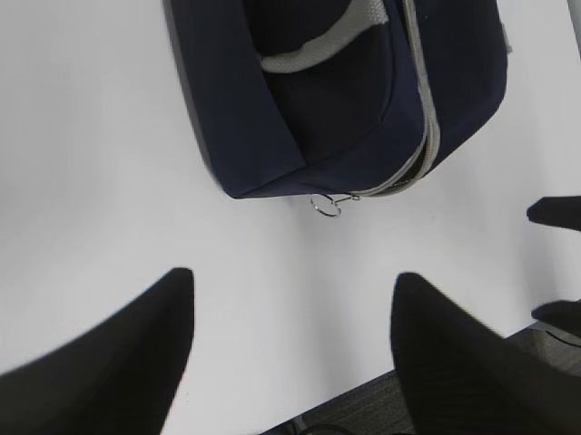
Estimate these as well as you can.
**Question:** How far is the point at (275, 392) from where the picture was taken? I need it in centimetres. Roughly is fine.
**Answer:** 39 centimetres

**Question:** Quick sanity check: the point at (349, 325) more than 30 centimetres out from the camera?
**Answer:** yep

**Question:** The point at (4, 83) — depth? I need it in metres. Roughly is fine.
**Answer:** 0.32 metres

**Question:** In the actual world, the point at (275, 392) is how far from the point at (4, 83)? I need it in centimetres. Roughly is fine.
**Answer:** 32 centimetres

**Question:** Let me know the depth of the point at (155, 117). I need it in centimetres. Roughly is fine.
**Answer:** 37 centimetres

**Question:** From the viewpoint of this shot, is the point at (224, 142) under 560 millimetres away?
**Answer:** yep

